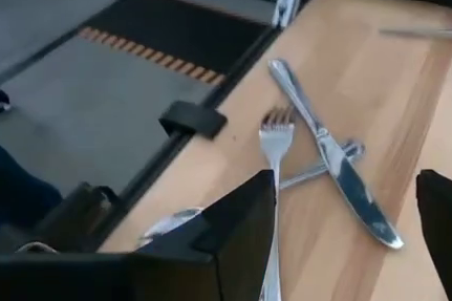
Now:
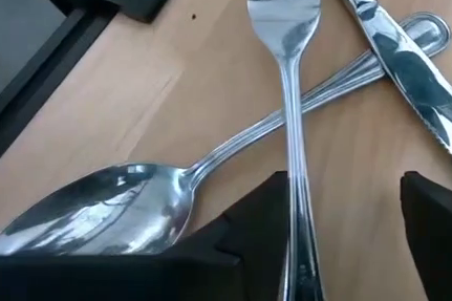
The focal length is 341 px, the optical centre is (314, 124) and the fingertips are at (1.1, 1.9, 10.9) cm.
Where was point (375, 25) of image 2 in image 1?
[323, 145]
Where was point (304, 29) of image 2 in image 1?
[285, 145]
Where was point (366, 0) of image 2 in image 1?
[323, 131]
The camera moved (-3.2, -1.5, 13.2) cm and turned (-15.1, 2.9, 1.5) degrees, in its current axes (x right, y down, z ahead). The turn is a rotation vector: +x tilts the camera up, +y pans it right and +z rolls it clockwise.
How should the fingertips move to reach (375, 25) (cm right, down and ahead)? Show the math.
In image 1: (323, 145)
Lens distortion: small
Corrected for the turn = (323, 145) rotated by (15.1, -2.9, -1.5) degrees = (305, 54)
Shift in x = 305 - 375 = -70 px
Pixels from centre = 305 - 314 = -9 px
Depth = (focal length * move right - pixels from centre * move ahead) / shift = (341 * (-3.2) - (-9) * 13.2) / (-70) = (-1091.2 - (-118.8)) / (-70) = -972.4 / (-70) = 13.9 cm
Right of the camera = (x - centre x) * depth / focal length = (375 - 314) * 13.9 / 341 = 2.5 cm
Down from the camera = (y - centre y) * depth / focal length = (25 - 124) * 13.9 / 341 = -4.0 cm
From the fingertips = (right, down, depth) - fingertips = (2.5, -4.0, 13.9) - (1.1, 1.9, 10.9) = (1.4, -5.9, 3.0) cm
Between the fingers? no
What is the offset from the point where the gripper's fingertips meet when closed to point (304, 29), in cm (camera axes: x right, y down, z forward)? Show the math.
In image 1: (285, 145)
Lens distortion: small
Corrected for the turn = (285, 145) rotated by (15.1, -2.9, -1.5) degrees = (266, 55)
Shift in x = 266 - 304 = -38 px
Pixels from centre = 266 - 314 = -48 px
Depth = (focal length * move right - pixels from centre * move ahead) / shift = (341 * (-3.2) - (-48) * 13.2) / (-38) = (-1091.2 - (-633.6)) / (-38) = -457.6 / (-38) = 12.0 cm
Right of the camera = (x - centre x) * depth / focal length = (304 - 314) * 12.0 / 341 = -0.4 cm
Down from the camera = (y - centre y) * depth / focal length = (29 - 124) * 12.0 / 341 = -3.3 cm
From the fingertips = (right, down, depth) - fingertips = (-0.4, -3.3, 12.0) - (1.1, 1.9, 10.9) = (-1.5, -5.2, 1.1) cm
Between the fingers? no
